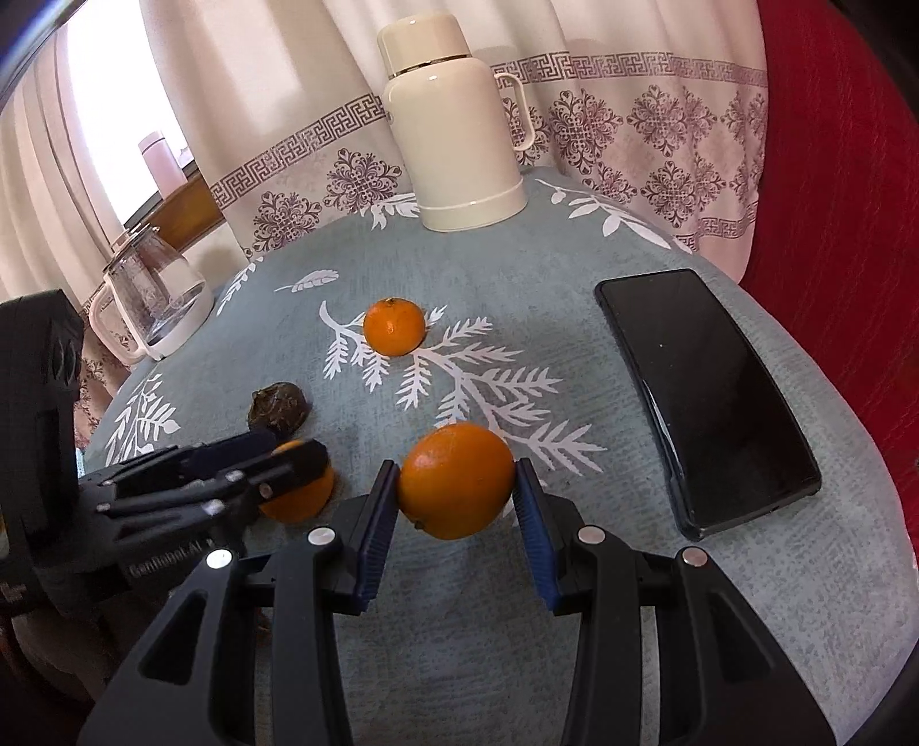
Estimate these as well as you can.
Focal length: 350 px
Which side of the phone would you tap to send it away from the middle of the picture, left or right?
Left.

If the small round fruit at pixel [458, 472] were packed so it is in the same image column as the phone, would that mean pushing it left?
No.

